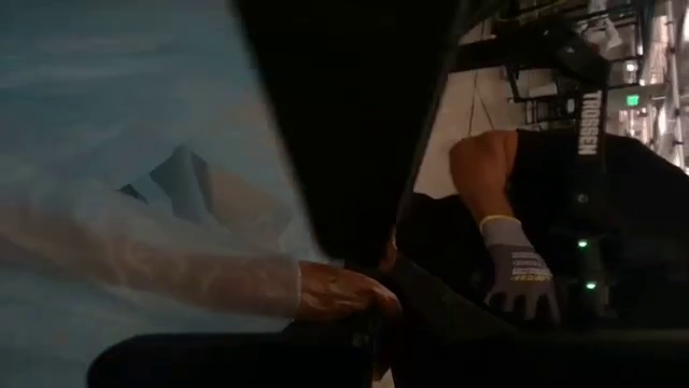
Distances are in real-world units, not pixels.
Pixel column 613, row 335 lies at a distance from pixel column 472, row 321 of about 0.03 m.
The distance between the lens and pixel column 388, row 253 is 0.09 m.
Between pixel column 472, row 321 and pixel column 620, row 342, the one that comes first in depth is pixel column 620, row 342.
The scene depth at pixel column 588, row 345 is 0.04 m.
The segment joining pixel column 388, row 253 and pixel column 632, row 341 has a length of 0.06 m.
